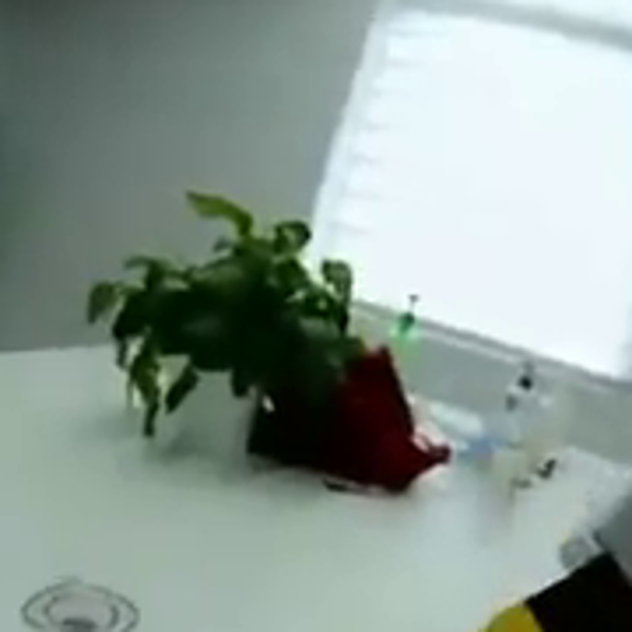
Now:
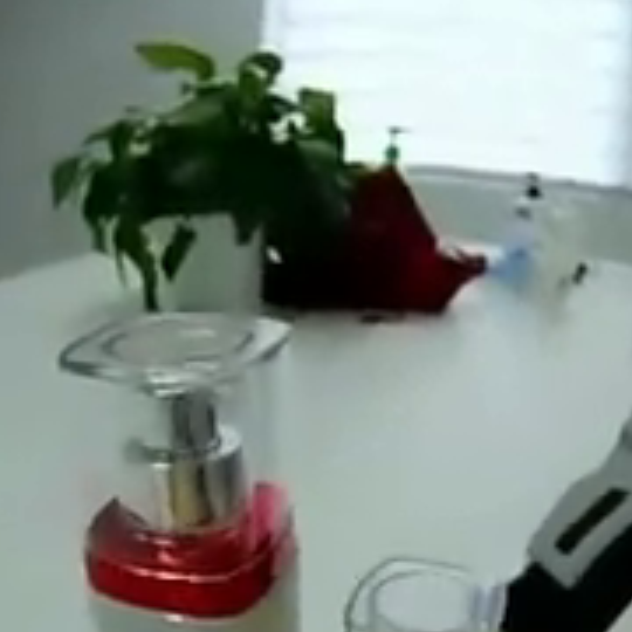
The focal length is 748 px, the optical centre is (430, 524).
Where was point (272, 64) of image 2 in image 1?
[303, 232]
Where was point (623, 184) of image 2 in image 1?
[628, 379]
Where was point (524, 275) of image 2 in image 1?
[485, 470]
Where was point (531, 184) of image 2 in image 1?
[526, 374]
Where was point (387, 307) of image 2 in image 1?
[354, 478]
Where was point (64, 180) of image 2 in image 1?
[100, 300]
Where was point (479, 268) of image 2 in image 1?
[442, 458]
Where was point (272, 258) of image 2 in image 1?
[265, 408]
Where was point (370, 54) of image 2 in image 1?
[421, 208]
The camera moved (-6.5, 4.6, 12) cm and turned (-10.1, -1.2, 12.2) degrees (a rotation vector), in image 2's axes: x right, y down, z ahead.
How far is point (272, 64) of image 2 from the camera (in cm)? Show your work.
Match in image 1: (303, 232)
Lens distortion: too large to triangulate
Depth ≈ 84.2 cm
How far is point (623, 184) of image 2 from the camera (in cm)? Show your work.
Match in image 1: (628, 379)
Lens distortion: too large to triangulate
Depth ≈ 211.7 cm
